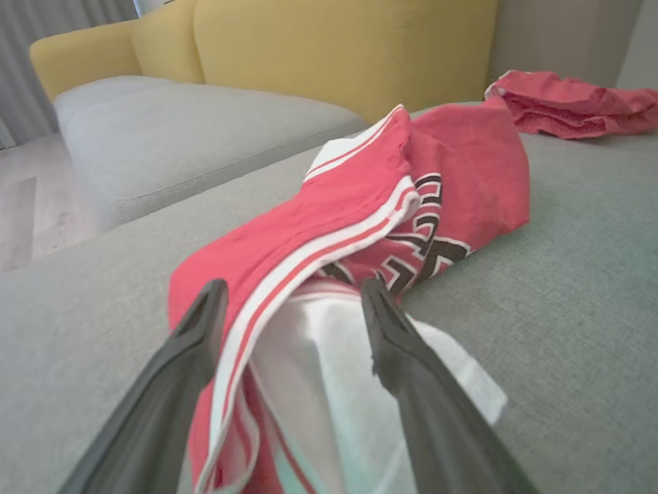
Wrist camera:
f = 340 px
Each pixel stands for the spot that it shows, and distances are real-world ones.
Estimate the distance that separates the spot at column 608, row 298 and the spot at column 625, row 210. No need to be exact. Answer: 11cm
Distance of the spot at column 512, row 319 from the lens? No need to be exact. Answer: 19cm
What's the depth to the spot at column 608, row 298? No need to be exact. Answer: 20cm
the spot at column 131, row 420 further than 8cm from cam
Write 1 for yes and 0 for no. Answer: 0
